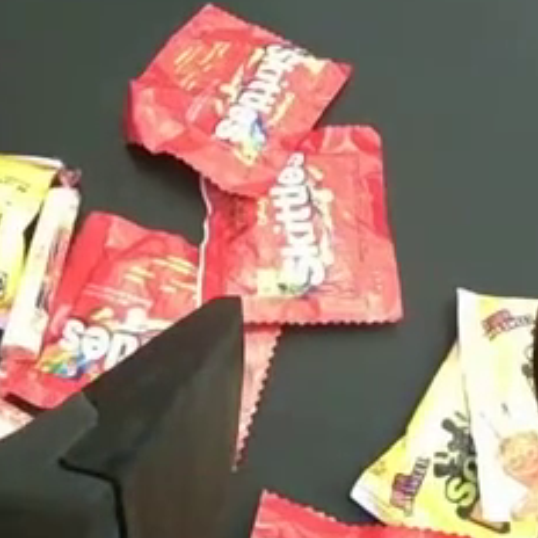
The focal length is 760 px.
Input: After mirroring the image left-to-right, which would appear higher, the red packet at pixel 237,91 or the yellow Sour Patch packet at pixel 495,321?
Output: the red packet
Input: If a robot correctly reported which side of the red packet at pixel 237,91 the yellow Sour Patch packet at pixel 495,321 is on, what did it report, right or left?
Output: right
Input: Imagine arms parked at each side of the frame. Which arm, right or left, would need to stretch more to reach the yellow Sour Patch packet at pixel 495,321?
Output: left
